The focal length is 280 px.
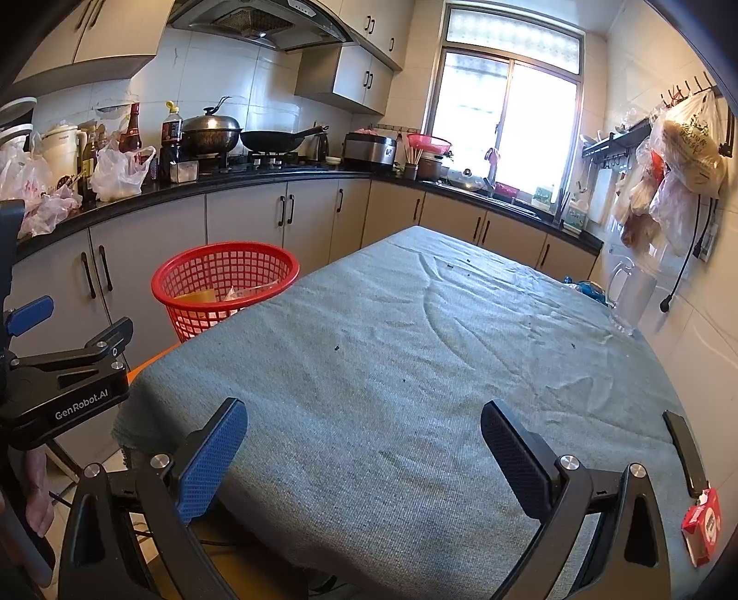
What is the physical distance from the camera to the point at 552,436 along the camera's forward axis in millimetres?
195

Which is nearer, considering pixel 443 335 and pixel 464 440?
pixel 464 440

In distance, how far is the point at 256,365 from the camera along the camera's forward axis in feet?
0.71

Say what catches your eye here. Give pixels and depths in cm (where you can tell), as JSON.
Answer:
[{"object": "cloth-covered table", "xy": [415, 369], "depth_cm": 24.7}, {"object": "red packet", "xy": [702, 524]}]

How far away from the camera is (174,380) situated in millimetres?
179

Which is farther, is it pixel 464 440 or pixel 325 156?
pixel 325 156

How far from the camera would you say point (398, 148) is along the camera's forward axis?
5.916ft

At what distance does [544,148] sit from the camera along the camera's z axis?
146.9 cm

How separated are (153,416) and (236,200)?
0.87 m

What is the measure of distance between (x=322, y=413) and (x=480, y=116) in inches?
91.21

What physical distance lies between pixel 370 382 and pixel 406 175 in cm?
162.0

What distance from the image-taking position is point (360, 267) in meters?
0.41

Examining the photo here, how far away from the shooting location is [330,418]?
0.19 m

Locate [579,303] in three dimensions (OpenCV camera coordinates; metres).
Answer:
(0.494, -0.034, 0.506)

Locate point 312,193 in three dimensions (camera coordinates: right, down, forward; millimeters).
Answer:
(-233, -568, 1186)

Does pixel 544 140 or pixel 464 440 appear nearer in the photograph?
pixel 464 440

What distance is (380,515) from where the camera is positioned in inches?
5.09

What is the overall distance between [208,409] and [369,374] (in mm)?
129
